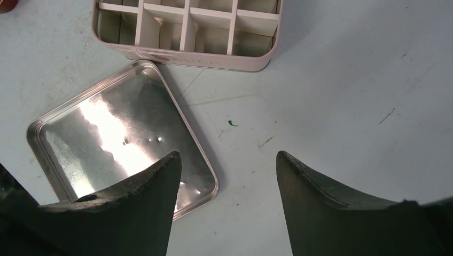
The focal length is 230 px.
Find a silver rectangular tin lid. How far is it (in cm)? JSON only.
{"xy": [99, 138], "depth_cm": 28.4}
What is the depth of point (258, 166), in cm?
27.6
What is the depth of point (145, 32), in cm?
23.3
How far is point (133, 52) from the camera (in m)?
0.239
